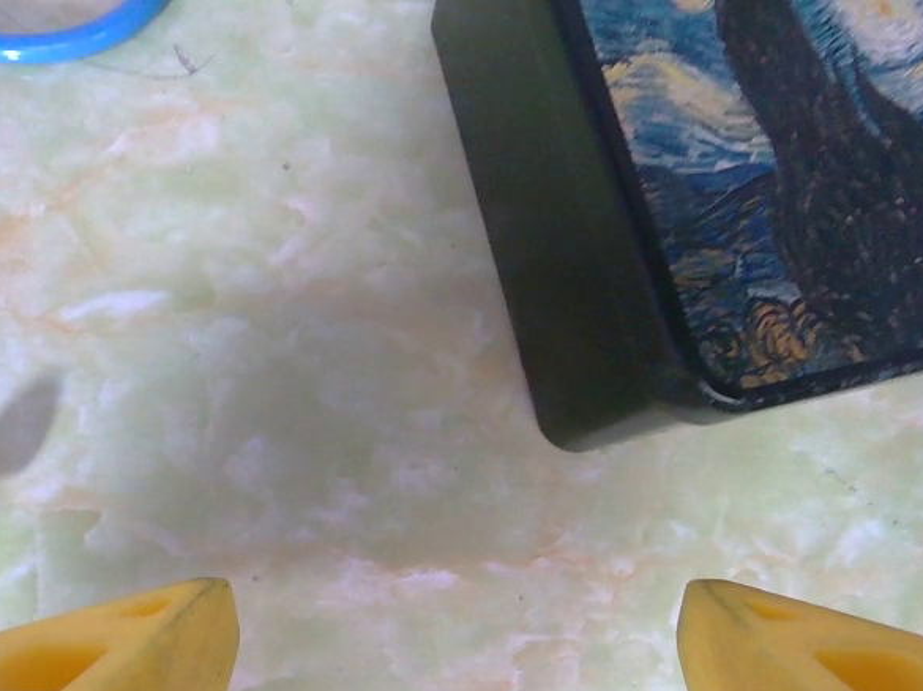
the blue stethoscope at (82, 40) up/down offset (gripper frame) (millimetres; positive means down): -71
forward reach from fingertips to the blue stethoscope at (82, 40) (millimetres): 153
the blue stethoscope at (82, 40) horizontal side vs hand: left
